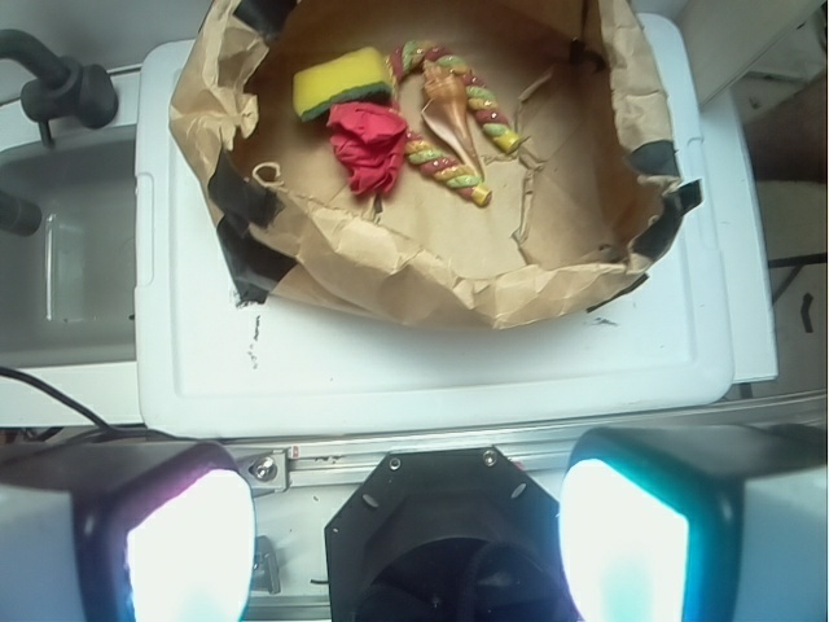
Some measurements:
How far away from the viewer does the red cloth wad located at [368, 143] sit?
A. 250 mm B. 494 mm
A.
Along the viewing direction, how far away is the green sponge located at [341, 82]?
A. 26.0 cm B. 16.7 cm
A.
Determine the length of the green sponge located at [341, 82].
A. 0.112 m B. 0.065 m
B.
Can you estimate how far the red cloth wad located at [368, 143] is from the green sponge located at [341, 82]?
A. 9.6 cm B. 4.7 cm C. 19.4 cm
B.
